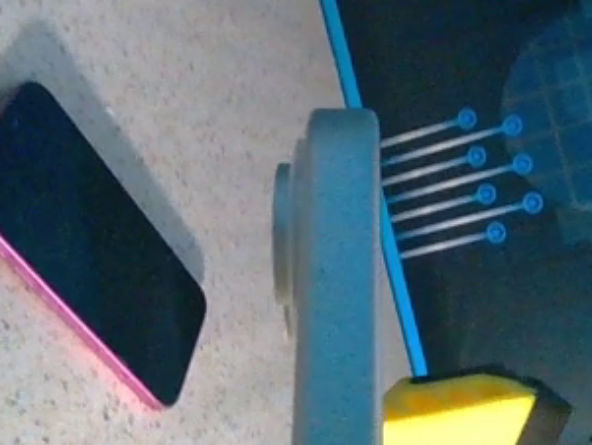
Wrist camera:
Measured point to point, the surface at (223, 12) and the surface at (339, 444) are 48.2cm apart.
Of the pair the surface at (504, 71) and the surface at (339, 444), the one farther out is the surface at (504, 71).
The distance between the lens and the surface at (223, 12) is 51.4cm.
